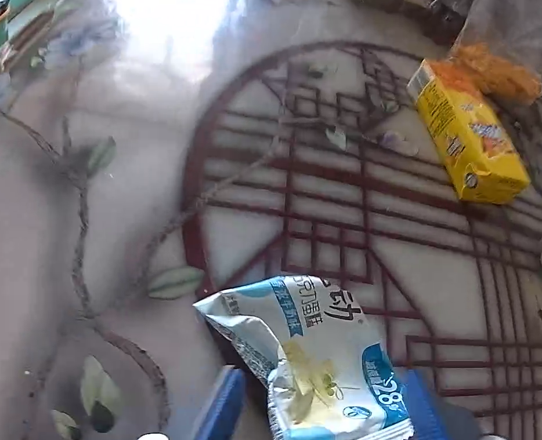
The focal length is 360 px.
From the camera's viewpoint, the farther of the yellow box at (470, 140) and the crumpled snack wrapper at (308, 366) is the yellow box.
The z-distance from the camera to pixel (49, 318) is fifteen centimetres.
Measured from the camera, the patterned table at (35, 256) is sixteen centimetres away.
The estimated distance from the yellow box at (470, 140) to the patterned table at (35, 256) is twenty-nine centimetres.
